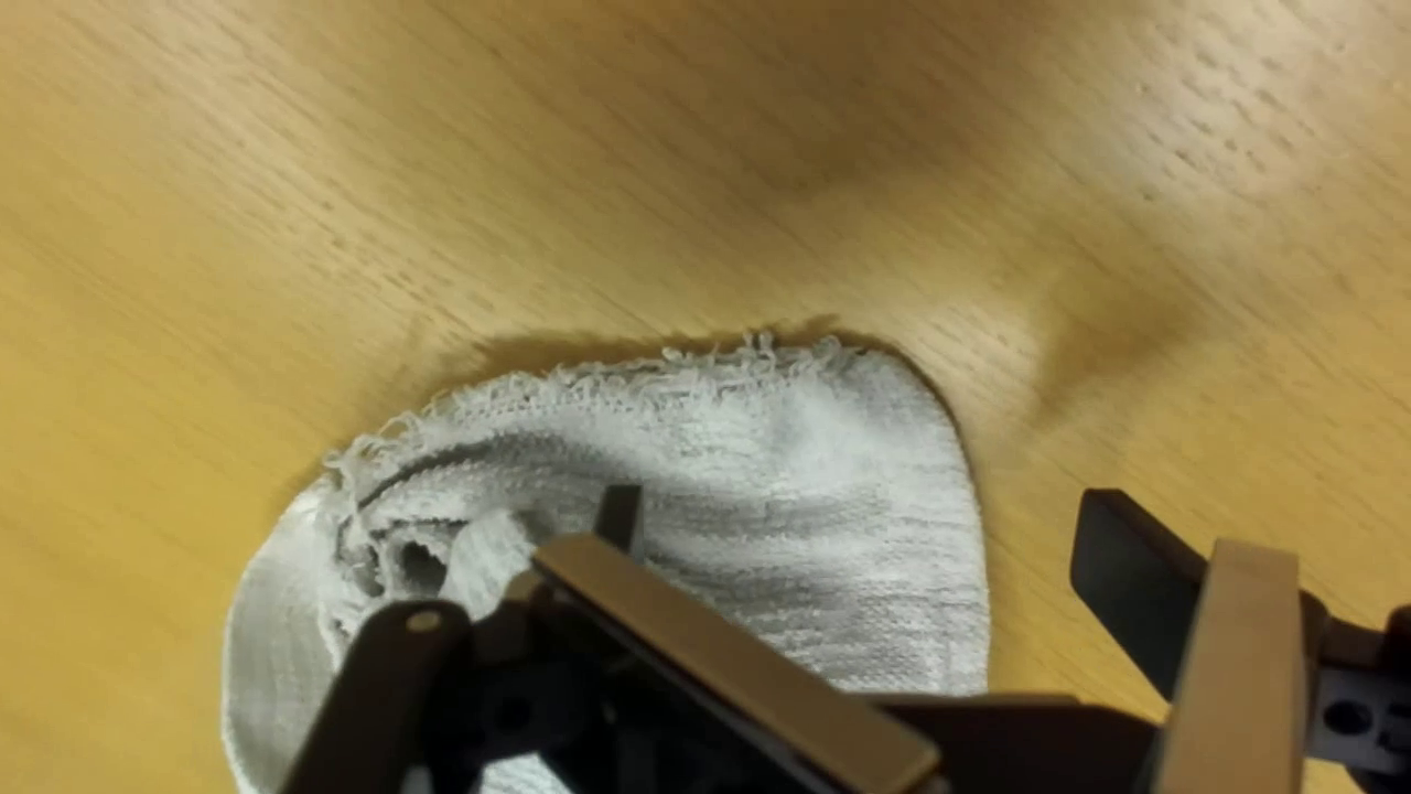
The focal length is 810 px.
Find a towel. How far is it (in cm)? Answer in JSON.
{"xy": [786, 444], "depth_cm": 19.4}
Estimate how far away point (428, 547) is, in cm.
21.6
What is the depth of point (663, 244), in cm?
18.4
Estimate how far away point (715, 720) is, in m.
0.082
